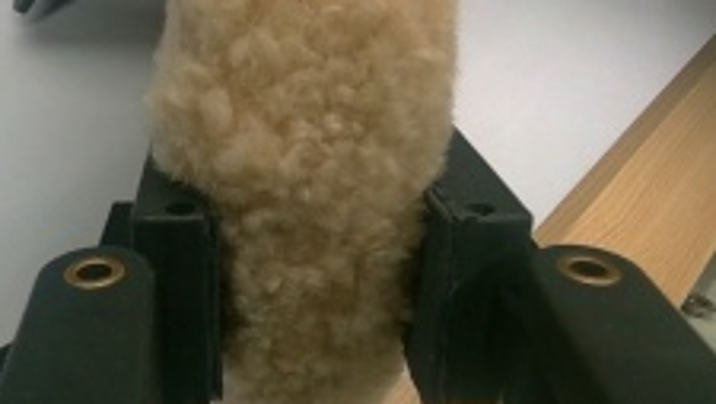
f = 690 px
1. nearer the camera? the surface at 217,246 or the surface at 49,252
the surface at 217,246
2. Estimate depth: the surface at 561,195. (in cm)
approx. 23.7 cm
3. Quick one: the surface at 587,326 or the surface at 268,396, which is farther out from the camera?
the surface at 268,396
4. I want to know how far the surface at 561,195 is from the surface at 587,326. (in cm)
approx. 17.1 cm
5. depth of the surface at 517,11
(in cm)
approx. 29.0 cm
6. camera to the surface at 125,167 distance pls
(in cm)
approx. 17.6 cm
